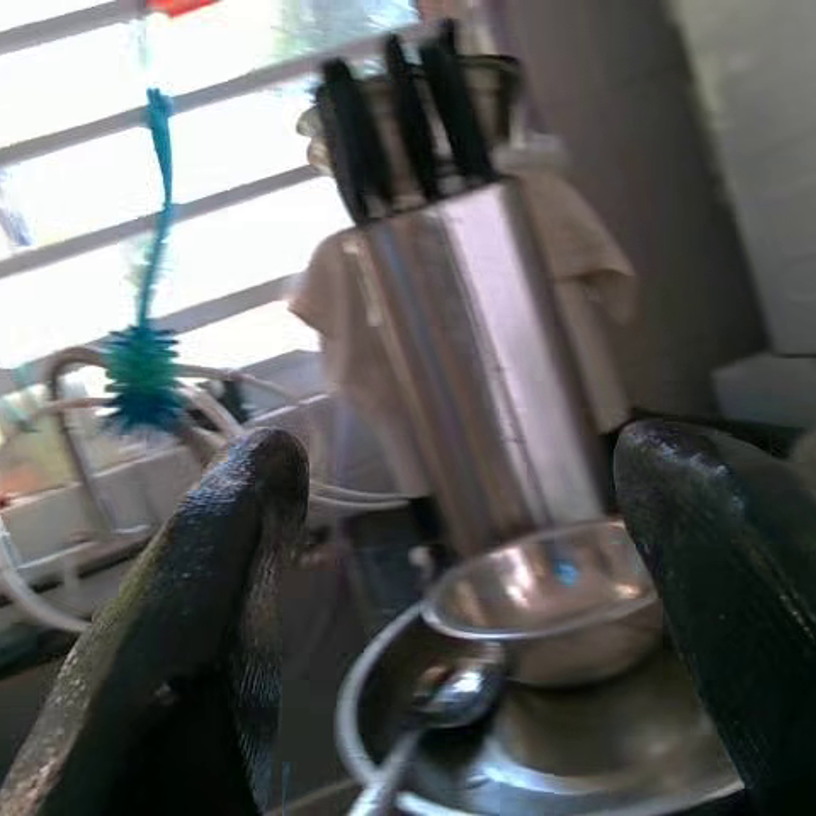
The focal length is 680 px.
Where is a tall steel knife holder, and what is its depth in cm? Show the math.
Location: (461, 305)
Edges: (404, 395), (567, 342)
Apparent span = √((567 - 404)² + (395 - 342)²) = 171 px
Physical span ≈ 10.0 cm
Distance = focal length · physical span / apparent span = 680 · 10.0 / 171 = 39.8 cm
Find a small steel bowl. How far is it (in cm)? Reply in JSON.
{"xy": [563, 595], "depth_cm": 31.4}
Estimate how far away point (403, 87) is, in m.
0.42
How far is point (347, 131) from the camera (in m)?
0.43
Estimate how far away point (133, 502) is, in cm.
63.4
